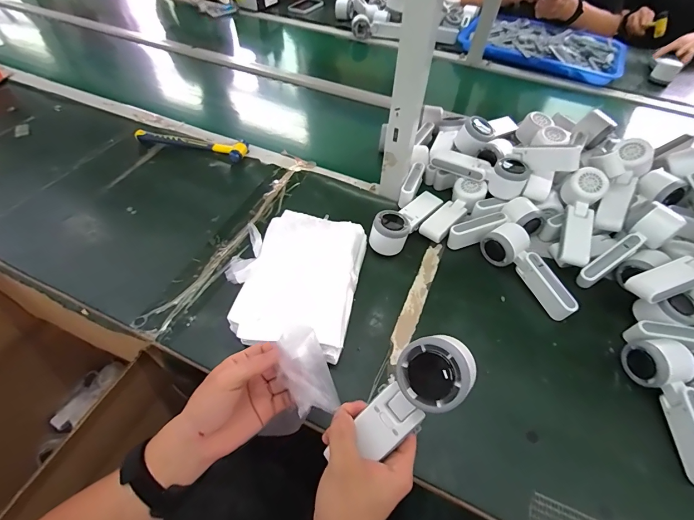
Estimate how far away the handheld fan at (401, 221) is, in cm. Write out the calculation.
Opposite edges: (427, 191), (374, 251)
Real span parallel to the image plane ≈ 13.8 cm
Span in the image = √((427 − 374)² + (251 − 191)²) = 80 px
Focal length ≈ 350 px
Depth = focal length × real span / span in the image = 350 × 13.8 / 80 = 60.4 cm
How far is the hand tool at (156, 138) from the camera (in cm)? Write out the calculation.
Opposite edges: (136, 139), (248, 152)
Real span parallel to the image plane ≈ 23.8 cm
Span in the image = √((248 − 136)² + (152 − 139)²) = 113 px
Depth = focal length × real span / span in the image = 350 × 23.8 / 113 = 73.7 cm
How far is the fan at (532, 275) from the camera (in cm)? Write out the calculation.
Opposite edges: (495, 228), (562, 320)
Real span parallel to the image plane ≈ 17.9 cm
Span in the image = √((562 − 495)² + (320 − 228)²) = 114 px
Depth = focal length × real span / span in the image = 350 × 17.9 / 114 = 55.0 cm
